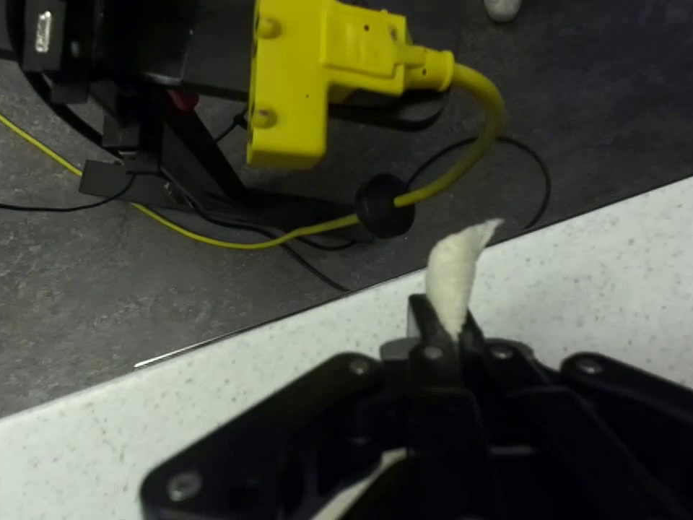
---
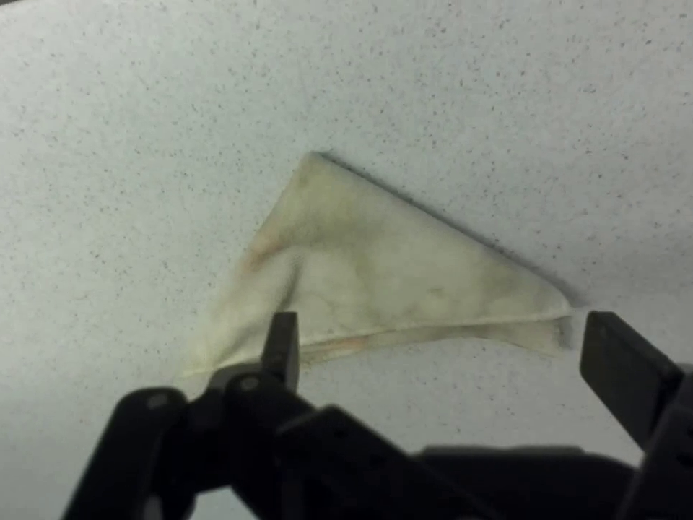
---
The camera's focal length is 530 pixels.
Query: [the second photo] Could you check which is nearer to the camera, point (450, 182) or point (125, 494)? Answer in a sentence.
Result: It looks like point (125, 494) is nearer.
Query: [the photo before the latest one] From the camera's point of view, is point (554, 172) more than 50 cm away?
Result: yes
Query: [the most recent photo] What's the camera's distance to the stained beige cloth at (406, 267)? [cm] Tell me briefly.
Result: About 35.2 cm.
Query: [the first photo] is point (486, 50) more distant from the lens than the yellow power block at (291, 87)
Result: yes
